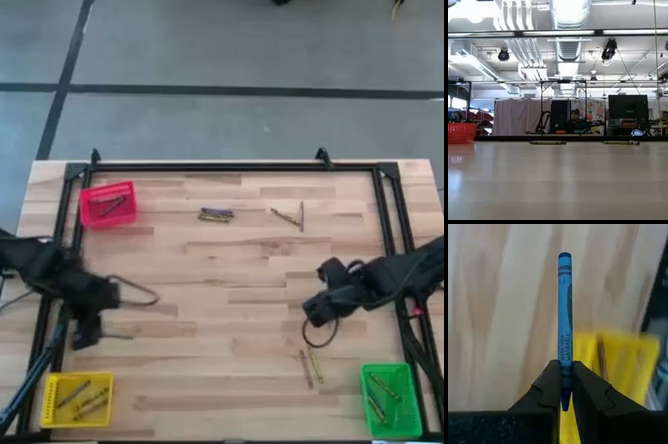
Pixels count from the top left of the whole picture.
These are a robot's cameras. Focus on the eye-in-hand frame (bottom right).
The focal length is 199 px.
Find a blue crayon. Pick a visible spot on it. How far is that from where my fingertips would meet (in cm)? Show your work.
Where the fingertips would meet: at (566, 370), depth ≈ 11.0 cm
Blue crayon: at (564, 322), depth ≈ 9.8 cm
Ahead = object depth − fingertip depth = 9.8 − 11.0 = -1.2 cm
Right of the fingertips ≈ -0.2 cm
Down from the fingertips ≈ -2.6 cm
Straight-line distance = √(ahead² + right² + down²) = √((-1.2)² + (-0.2)² + (-2.6)²) = 2.9 cm
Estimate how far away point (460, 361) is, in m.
0.198
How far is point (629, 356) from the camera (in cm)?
27.6
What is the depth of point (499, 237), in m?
0.185
